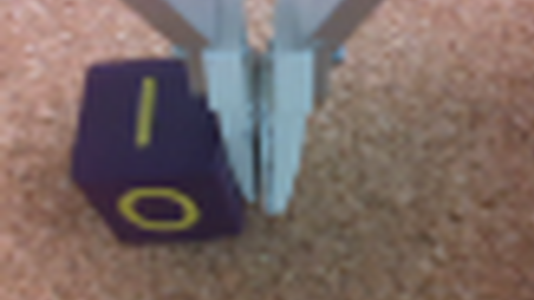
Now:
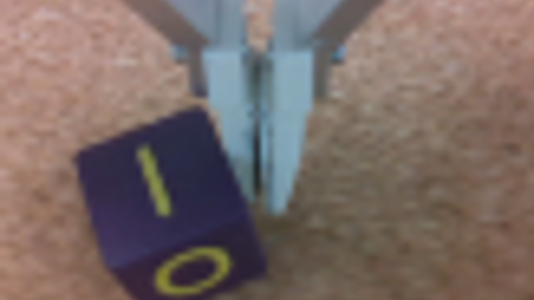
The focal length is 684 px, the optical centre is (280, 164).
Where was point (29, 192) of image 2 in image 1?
out of view
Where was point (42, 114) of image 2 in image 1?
out of view
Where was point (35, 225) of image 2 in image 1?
out of view
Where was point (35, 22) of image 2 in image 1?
out of view
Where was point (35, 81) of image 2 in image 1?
out of view
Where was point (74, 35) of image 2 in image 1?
out of view
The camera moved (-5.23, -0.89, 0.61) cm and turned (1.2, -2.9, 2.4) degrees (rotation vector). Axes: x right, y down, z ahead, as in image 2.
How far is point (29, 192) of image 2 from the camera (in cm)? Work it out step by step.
Same point in image 1: out of view, so can't triangulate
Depth by eye ≈ 20.5 cm
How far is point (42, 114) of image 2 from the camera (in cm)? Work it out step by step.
Same point in image 1: out of view, so can't triangulate
Depth by eye ≈ 22.0 cm
